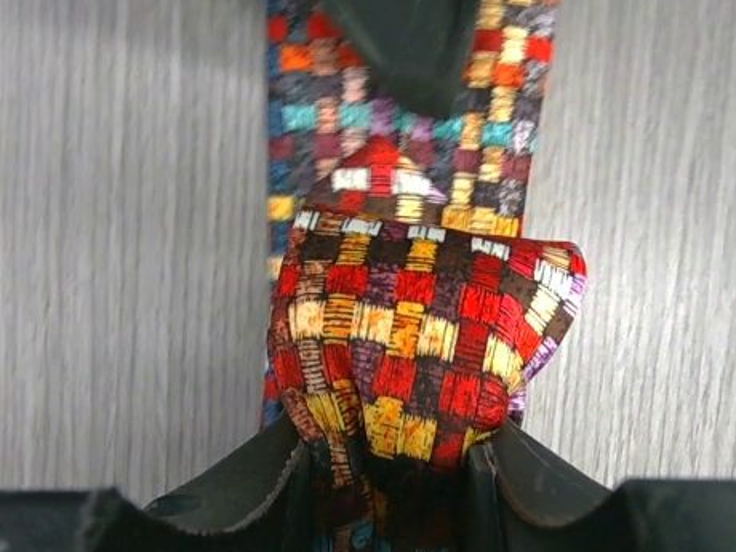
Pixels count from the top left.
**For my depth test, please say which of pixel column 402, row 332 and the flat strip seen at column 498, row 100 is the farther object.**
The flat strip seen at column 498, row 100

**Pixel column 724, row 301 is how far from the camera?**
~15.8 centimetres

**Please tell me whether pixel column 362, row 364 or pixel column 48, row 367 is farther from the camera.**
Pixel column 48, row 367

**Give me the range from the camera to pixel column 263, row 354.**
~16.4 centimetres

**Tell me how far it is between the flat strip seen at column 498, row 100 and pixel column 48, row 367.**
~13.4 centimetres

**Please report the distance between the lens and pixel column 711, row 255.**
~15.8 centimetres

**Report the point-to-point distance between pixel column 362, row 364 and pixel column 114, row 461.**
~10.1 centimetres

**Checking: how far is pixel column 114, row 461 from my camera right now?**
~16.7 centimetres

